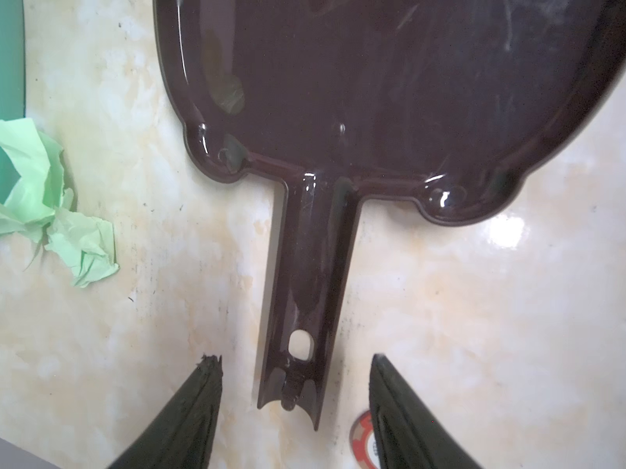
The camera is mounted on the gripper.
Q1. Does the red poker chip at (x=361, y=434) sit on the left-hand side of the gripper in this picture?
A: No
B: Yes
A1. A

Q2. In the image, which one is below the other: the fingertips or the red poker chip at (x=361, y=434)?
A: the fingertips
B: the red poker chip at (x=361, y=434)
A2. B

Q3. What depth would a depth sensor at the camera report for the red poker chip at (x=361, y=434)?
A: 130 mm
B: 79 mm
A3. A

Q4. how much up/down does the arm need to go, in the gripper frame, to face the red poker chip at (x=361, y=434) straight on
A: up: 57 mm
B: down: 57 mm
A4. B

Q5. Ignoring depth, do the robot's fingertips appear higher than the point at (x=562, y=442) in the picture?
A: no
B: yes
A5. B

